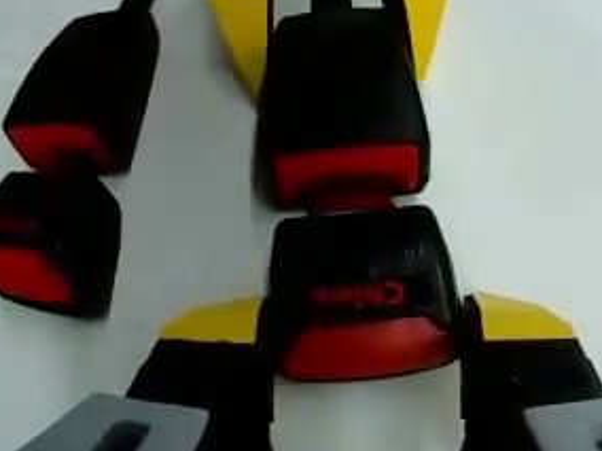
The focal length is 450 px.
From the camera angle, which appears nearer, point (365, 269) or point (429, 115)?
point (365, 269)

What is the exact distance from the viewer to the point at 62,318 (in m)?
0.14

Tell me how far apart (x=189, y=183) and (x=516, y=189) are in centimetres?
11.6

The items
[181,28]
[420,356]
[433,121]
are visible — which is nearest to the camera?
[420,356]

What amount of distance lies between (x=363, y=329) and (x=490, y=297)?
35mm

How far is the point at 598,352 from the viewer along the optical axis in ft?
0.39

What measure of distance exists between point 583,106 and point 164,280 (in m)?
0.17

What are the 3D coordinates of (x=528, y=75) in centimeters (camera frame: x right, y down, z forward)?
(9.4, -5.8, 16.0)

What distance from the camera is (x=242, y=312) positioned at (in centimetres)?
10.7

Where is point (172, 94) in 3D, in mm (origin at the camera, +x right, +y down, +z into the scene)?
(-55, -53, 177)

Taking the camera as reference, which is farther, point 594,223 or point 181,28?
point 181,28

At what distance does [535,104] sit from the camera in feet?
0.51

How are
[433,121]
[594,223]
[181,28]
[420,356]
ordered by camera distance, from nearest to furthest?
[420,356]
[594,223]
[433,121]
[181,28]

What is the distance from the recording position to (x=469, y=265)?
13.7 cm

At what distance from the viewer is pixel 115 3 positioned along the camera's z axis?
8.22 inches

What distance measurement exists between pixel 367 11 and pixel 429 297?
10.6 cm

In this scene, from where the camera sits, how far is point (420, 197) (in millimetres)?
147

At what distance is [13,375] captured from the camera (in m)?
0.14

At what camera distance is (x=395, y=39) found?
14.1 cm

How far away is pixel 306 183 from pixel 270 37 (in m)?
0.06

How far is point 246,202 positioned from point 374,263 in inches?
2.31

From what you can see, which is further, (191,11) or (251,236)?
(191,11)

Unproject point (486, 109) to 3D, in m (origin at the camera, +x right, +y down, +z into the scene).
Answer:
(0.071, -0.042, 0.157)
